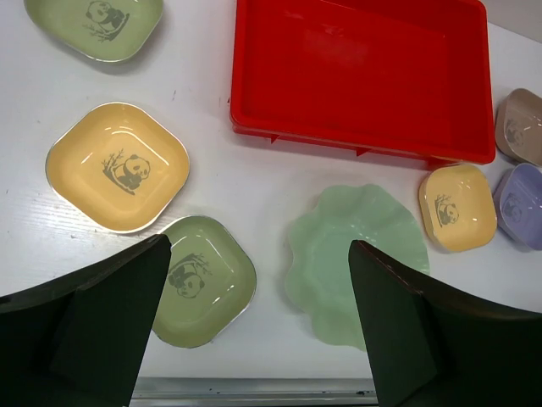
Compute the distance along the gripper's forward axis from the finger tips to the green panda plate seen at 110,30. About 38.6 cm.
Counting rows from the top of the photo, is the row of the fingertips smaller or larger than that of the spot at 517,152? Larger.
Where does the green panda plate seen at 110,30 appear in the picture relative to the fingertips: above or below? Above.
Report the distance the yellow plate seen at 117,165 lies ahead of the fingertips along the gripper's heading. About 23.0 cm.
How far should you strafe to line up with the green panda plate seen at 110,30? Left 21.6 cm.
